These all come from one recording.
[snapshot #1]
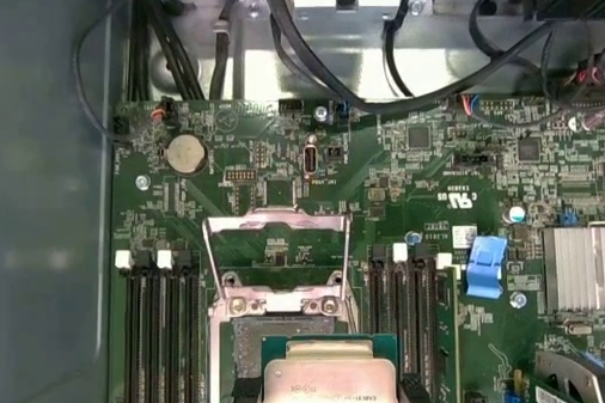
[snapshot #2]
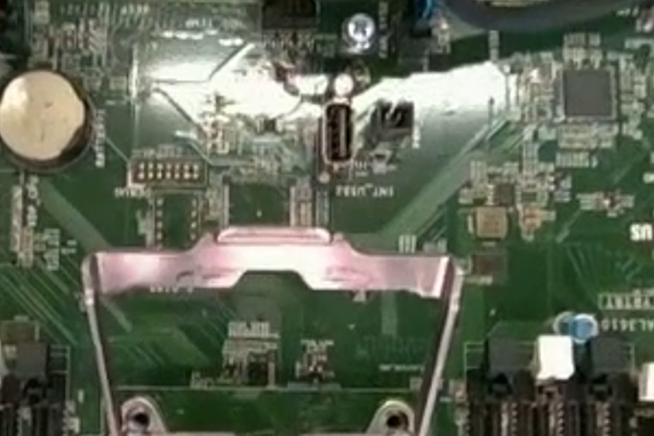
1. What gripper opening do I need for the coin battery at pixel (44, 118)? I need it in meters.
0.019
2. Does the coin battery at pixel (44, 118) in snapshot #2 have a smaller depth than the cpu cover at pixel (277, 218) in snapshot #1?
yep
